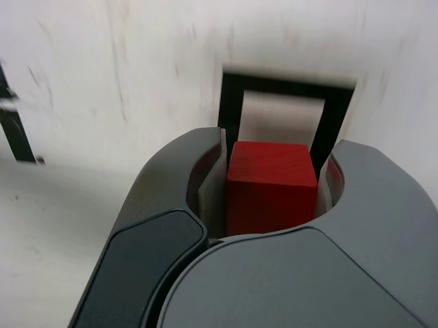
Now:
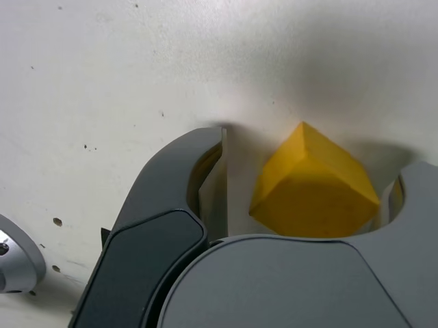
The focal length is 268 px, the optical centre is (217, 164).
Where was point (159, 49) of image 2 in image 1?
out of view
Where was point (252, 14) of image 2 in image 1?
out of view
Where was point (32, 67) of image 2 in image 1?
out of view
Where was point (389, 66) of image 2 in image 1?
out of view
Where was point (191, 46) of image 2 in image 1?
out of view
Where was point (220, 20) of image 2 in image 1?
out of view
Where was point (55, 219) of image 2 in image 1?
out of view
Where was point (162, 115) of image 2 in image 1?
out of view
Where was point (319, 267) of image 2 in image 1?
on the gripper
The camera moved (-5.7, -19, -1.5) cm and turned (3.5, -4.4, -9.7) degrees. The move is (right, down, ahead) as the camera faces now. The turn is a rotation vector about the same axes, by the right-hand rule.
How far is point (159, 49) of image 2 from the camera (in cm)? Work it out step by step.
Match in image 1: out of view, so can't triangulate
Depth ≈ 13.3 cm
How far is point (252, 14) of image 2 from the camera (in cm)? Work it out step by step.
Match in image 1: out of view, so can't triangulate
Depth ≈ 11.6 cm
